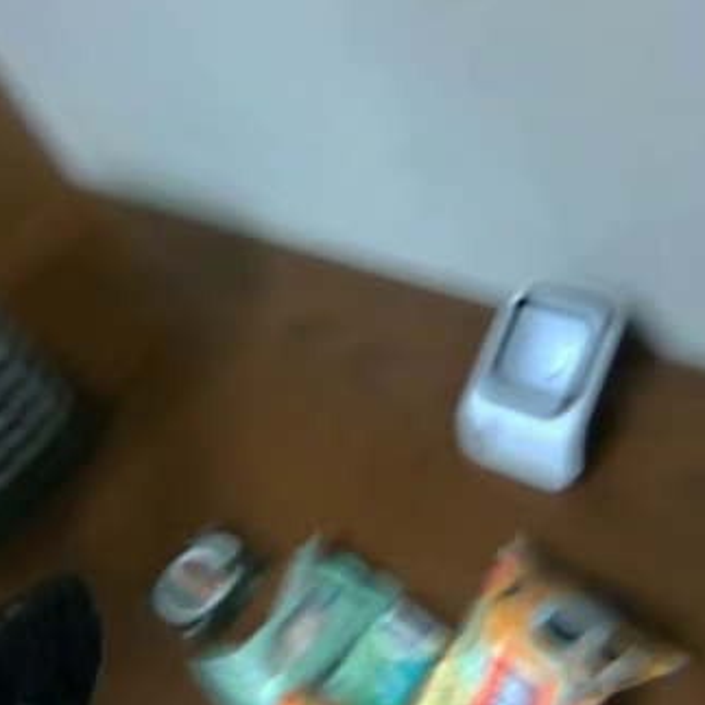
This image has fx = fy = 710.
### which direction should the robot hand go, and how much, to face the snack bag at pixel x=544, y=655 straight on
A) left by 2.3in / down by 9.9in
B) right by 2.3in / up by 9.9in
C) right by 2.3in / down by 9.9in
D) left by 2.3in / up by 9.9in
C) right by 2.3in / down by 9.9in

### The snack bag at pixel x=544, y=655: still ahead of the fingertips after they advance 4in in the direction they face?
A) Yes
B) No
A) Yes

